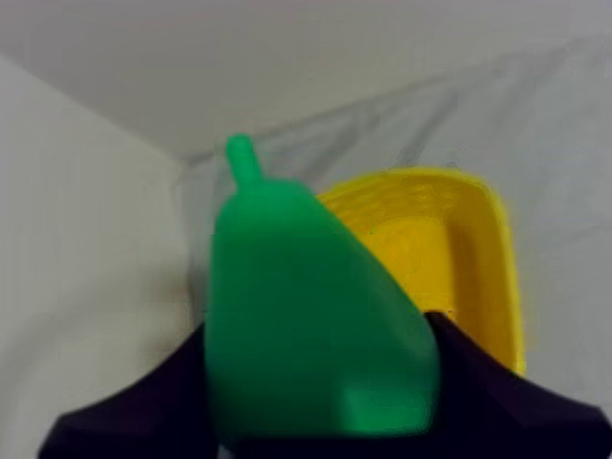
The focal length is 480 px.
### What is the distance between the camera and the surface at (510, 209)?
45.9 cm

### I'd like to know the distance between the surface at (510, 209) and the surface at (491, 173).
4.4 cm

### Estimate, in the real 3D scene, the distance from the surface at (364, 87) to the surface at (540, 355).
34.9 cm

